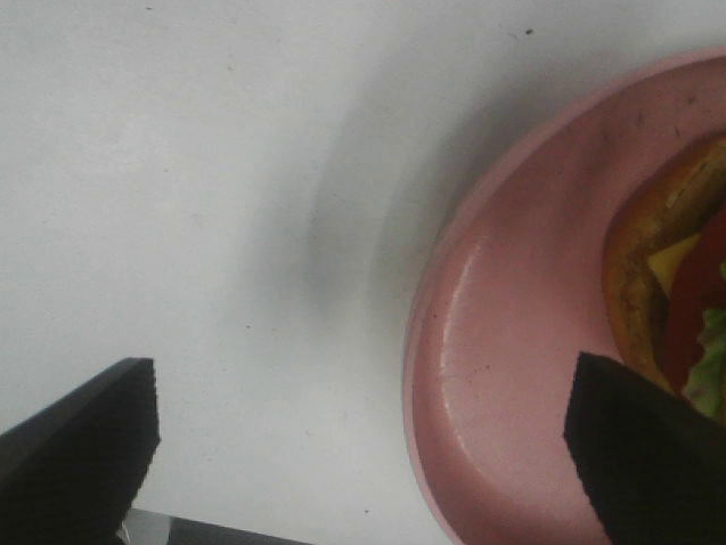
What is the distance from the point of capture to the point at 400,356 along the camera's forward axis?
21.6 cm

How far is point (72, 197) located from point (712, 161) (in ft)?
0.677

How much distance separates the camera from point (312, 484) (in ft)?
0.748

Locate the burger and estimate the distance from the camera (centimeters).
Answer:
(671, 285), 16.3 centimeters

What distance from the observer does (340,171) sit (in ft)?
0.636

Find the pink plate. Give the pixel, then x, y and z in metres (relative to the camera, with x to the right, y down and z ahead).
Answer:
[500,376], at (0.053, 0.040, 0.222)

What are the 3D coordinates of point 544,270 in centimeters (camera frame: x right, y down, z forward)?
(6.6, -0.1, 20.8)

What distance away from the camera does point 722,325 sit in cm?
15.1

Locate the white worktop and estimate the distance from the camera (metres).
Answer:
(171, 170), 0.188 metres

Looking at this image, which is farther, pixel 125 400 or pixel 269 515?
pixel 269 515

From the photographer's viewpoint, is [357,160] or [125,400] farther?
[357,160]

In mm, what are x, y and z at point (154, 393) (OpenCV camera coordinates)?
(-43, 25, 119)

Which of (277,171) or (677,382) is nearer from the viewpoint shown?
(677,382)

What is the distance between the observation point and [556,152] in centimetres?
18.7

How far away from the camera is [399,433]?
0.741 feet

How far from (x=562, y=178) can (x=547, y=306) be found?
48 mm

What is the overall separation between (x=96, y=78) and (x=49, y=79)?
0.014 meters

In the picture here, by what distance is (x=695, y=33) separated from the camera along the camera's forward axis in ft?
0.637

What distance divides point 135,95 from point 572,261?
0.160m

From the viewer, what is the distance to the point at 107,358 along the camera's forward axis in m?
0.205
